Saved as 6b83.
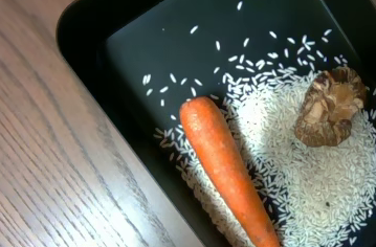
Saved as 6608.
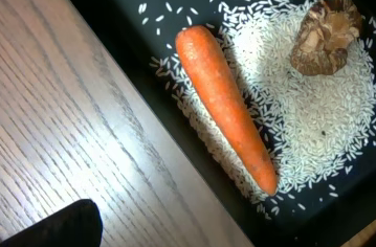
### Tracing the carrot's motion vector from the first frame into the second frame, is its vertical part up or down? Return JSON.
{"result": "up"}

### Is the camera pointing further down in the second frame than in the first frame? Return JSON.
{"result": "yes"}

